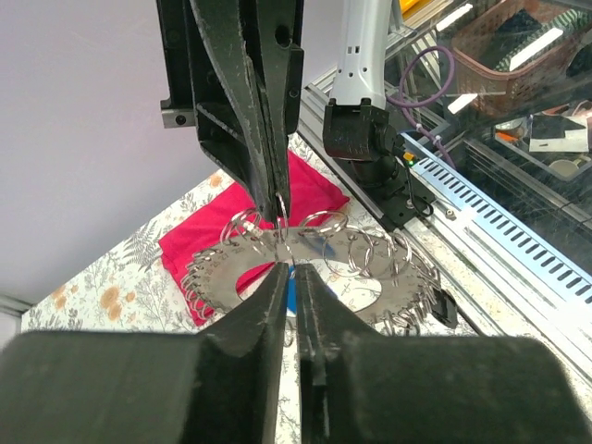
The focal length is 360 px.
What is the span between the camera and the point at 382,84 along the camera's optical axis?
449mm

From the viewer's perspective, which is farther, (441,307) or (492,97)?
(492,97)

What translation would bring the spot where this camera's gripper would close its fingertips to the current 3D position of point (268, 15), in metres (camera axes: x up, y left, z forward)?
(0.110, 0.009, 0.005)

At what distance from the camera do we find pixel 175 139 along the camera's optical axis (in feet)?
2.372

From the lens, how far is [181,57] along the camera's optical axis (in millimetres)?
186

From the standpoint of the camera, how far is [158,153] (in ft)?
2.382

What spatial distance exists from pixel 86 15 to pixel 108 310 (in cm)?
49.5

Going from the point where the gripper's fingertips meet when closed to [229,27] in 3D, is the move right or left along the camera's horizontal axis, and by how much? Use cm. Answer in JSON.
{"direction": "left", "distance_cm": 2.5}

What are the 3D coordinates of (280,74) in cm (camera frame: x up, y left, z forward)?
(6.7, 0.8, 15.8)

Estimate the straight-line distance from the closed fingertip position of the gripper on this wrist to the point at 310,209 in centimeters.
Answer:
43.0

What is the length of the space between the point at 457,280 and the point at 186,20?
40.9cm

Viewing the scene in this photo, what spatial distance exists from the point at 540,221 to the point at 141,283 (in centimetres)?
64.4

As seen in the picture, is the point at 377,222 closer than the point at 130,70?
Yes

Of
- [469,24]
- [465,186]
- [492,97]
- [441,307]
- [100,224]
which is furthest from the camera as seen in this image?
[100,224]

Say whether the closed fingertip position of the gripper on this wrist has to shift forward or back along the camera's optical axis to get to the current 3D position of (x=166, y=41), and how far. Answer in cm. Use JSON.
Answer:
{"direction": "forward", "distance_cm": 2.4}

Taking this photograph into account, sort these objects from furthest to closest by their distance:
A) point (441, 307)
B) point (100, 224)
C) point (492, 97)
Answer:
1. point (100, 224)
2. point (492, 97)
3. point (441, 307)

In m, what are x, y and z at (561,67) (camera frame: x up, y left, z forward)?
(0.250, -0.416, 0.560)

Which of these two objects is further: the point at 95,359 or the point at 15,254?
the point at 15,254

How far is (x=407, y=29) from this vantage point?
746 mm

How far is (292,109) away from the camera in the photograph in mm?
210

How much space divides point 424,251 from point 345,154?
0.167 m

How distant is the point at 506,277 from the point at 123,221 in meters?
0.735

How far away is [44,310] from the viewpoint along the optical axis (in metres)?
0.746

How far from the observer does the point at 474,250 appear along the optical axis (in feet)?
1.495

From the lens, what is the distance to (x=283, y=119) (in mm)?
158

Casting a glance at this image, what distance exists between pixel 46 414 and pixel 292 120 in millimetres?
201

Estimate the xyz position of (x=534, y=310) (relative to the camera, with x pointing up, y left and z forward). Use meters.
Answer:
(-0.093, -0.262, 0.395)
